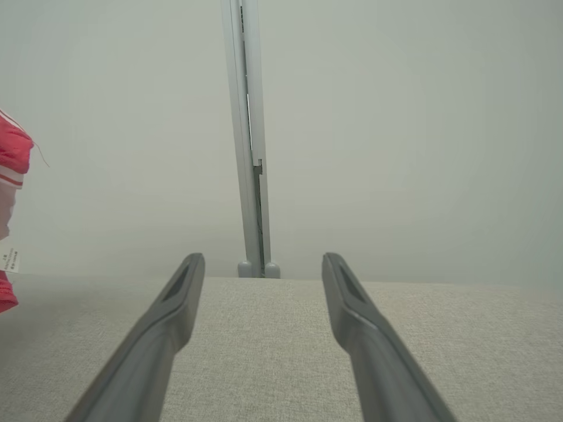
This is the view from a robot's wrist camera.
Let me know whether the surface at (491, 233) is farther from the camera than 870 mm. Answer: No
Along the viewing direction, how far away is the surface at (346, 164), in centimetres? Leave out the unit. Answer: 65.1
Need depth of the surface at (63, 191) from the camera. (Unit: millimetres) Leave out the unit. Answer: 754
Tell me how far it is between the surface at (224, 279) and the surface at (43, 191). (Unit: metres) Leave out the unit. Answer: 0.686
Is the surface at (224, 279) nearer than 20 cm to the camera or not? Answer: No
